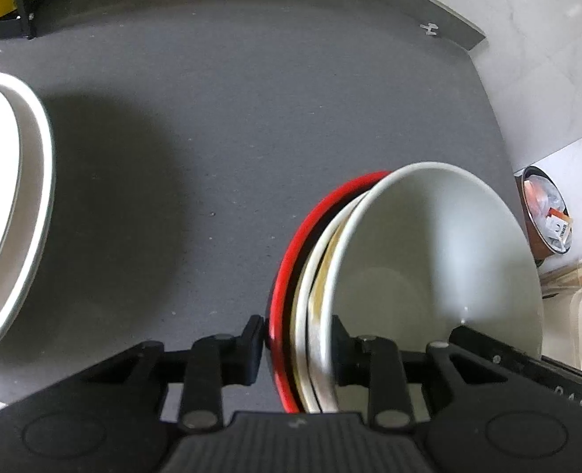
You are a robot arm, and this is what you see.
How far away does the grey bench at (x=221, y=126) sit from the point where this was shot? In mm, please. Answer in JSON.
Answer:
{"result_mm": 234}
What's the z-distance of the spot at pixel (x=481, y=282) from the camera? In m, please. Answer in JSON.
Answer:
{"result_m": 0.176}
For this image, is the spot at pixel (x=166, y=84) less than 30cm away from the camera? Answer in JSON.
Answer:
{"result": true}
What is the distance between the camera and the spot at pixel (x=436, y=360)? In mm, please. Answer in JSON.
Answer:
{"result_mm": 83}
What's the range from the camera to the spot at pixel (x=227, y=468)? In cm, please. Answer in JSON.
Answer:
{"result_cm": 4.5}
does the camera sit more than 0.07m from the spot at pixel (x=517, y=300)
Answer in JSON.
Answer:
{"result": true}
